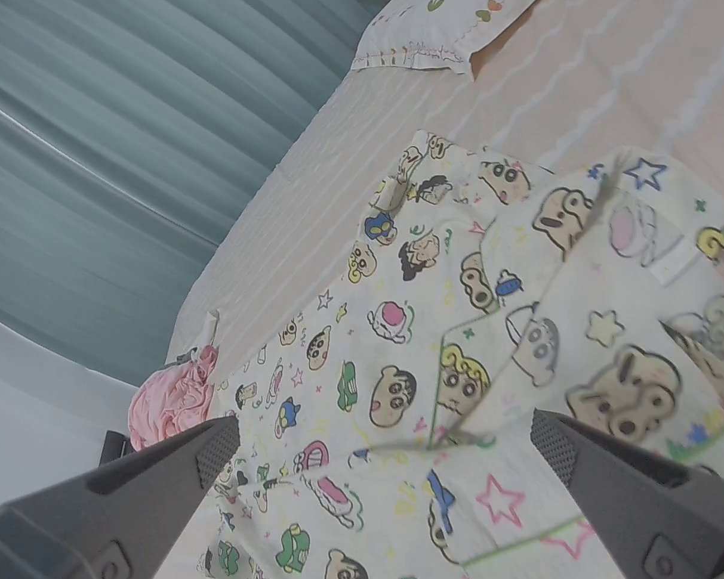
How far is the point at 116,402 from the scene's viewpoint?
2036 mm

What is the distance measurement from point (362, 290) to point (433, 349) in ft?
0.407

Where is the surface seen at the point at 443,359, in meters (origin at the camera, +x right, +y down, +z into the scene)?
(0.055, 0.048, 0.204)

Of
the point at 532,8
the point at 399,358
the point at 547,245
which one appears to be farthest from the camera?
the point at 532,8

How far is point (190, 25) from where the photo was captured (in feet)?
3.228

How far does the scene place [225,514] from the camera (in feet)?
0.957

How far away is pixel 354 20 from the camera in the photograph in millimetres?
1184

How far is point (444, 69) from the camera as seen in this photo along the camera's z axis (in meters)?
0.430

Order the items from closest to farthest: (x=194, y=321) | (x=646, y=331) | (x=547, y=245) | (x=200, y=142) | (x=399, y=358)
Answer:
1. (x=646, y=331)
2. (x=547, y=245)
3. (x=399, y=358)
4. (x=194, y=321)
5. (x=200, y=142)

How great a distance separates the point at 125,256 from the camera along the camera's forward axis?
156.0 cm

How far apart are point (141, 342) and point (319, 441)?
2290 millimetres

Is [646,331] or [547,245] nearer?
[646,331]

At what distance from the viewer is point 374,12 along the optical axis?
1.176m

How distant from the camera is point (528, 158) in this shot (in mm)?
234

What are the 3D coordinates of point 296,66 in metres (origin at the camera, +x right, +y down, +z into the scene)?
(-0.324, -1.057, 1.241)

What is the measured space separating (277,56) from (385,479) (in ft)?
5.336

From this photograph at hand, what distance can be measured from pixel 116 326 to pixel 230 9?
80.85 inches

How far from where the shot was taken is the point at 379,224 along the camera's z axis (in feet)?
1.142

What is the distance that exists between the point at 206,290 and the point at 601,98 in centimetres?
130.2

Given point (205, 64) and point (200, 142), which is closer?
point (205, 64)

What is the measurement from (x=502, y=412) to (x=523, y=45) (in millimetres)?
434

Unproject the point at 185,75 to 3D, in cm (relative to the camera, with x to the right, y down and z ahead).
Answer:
(-83.2, -97.1, 111.8)

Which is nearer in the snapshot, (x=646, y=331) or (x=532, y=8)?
(x=646, y=331)
